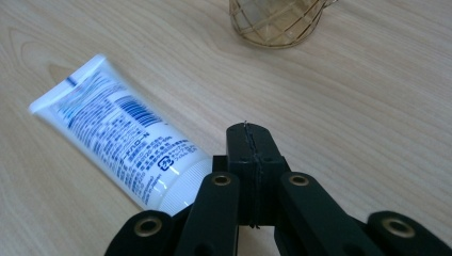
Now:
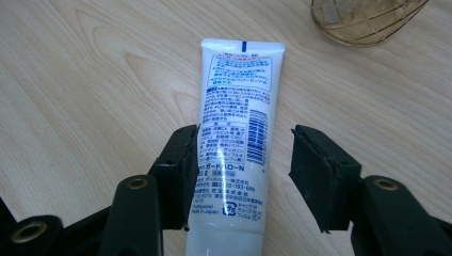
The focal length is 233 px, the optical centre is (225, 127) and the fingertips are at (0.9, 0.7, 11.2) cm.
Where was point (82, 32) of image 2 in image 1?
[11, 47]
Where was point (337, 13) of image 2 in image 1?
[245, 17]
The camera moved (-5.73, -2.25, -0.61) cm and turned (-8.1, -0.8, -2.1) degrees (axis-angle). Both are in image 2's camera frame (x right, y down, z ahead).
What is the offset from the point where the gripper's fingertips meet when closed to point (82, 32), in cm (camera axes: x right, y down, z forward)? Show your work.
Same point in image 1: (11, 47)
Lens distortion: small
Corrected for the turn = (11, 47) rotated by (8.1, 0.8, 2.1) degrees = (7, 1)
Shift in x = 7 − 82 = -75 px
Pixels from centre = 7 − 225 = -218 px
Depth = (focal length × move right − pixels from centre × move ahead) ÷ shift = (233 × (-5.73) − (-218) × (-0.61)) ÷ (-75) = (-1335.09 − 132.98) ÷ (-75) = -1468.07 ÷ (-75) = 19.6 cm
Right of the camera ≈ -12.2 cm
Down from the camera ≈ -8.1 cm
From the fingertips = (right, down, depth) − fingertips = (-12.2, -8.1, 19.6) − (0.9, 0.7, 11.2) = (-13.1, -8.8, 8.4) cm
Would closing now pinch that exact spot? no
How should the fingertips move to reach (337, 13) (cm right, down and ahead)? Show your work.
Same point in image 1: (245, 17)
Lens distortion: small
Corrected for the turn = (245, 17) rotated by (8.1, 0.8, 2.1) degrees = (255, -26)
Shift in x = 255 − 337 = -82 px
Pixels from centre = 255 − 225 = 30 px
Depth = (focal length × move right − pixels from centre × move ahead) ÷ shift = (233 × (-5.73) − 30 × (-0.61)) ÷ (-82) = (-1335.09 − (-18.3)) ÷ (-82) = -1316.79 ÷ (-82) = 16.1 cm
Right of the camera = (x − centre x) × depth ÷ focal length = (337 − 225) × 16.1 ÷ 233 = 7.7 cm
Down from the camera = (y − centre y) × depth ÷ focal length = (13 − 127) × 16.1 ÷ 233 = -7.9 cm
From the fingertips = (right, down, depth) − fingertips = (7.7, -7.9, 16.1) − (0.9, 0.7, 11.2) = (6.8, -8.6, 4.9) cm
Would closing now pinch that exact spot? no
